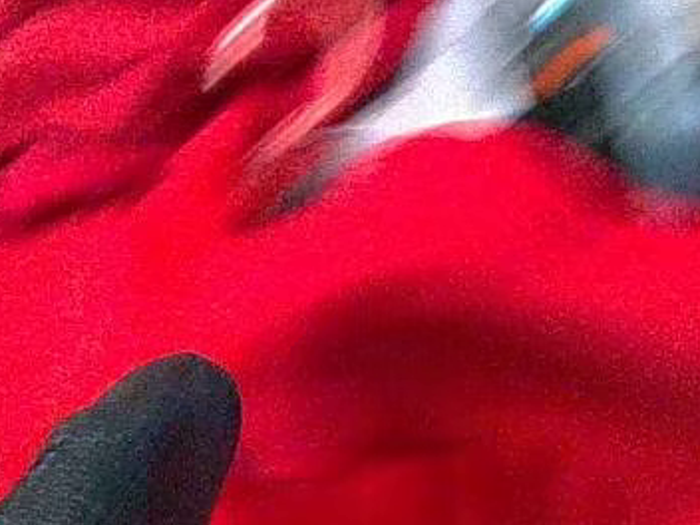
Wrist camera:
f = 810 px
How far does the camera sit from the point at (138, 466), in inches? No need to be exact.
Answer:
Approximately 3 inches.
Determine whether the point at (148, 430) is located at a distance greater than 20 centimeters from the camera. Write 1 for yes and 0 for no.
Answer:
0
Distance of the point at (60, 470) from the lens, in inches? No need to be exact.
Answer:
Approximately 3 inches.
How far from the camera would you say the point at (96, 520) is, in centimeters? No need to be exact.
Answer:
Approximately 6 centimeters.
